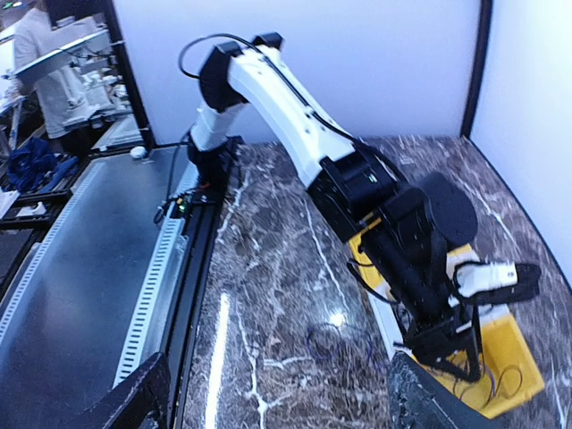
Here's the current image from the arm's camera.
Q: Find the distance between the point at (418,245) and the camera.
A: 24.5 cm
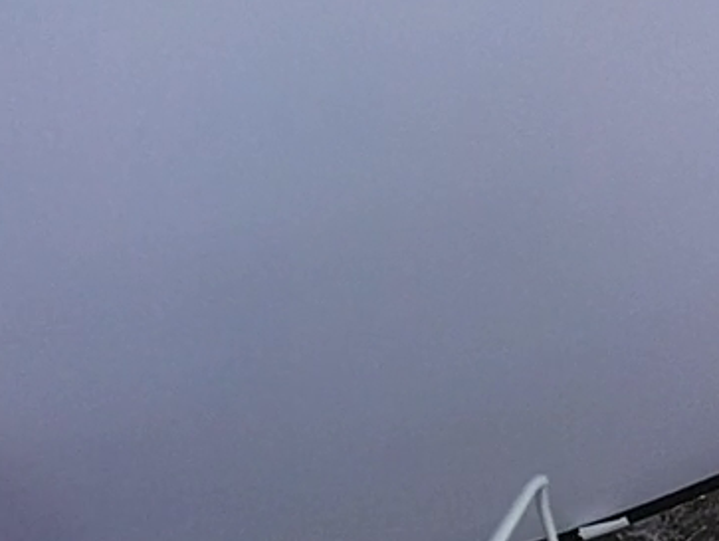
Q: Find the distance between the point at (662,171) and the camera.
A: 59.5 cm
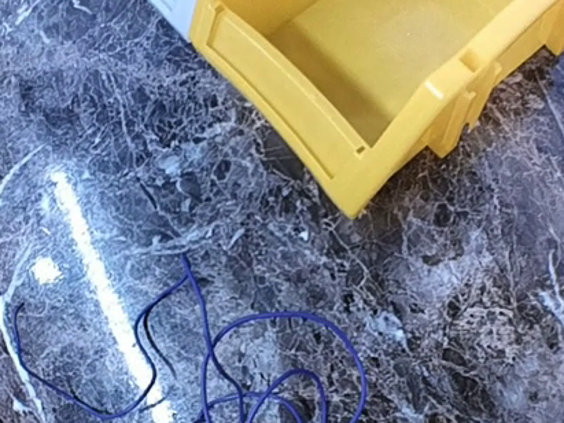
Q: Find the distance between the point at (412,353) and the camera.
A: 18.7 cm
